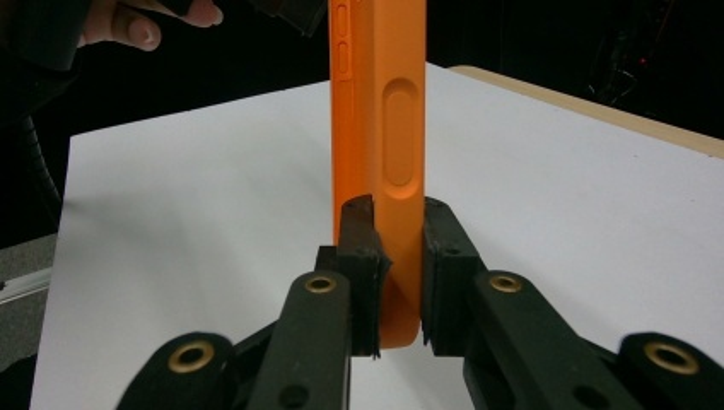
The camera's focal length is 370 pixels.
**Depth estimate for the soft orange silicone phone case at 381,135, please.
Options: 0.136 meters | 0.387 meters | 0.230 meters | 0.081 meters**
0.081 meters

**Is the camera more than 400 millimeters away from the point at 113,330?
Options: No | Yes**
No

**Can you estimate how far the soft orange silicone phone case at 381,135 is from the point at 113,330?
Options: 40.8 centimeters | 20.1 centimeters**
20.1 centimeters

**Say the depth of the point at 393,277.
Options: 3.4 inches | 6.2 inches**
3.4 inches

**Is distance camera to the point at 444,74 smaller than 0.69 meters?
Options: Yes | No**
Yes

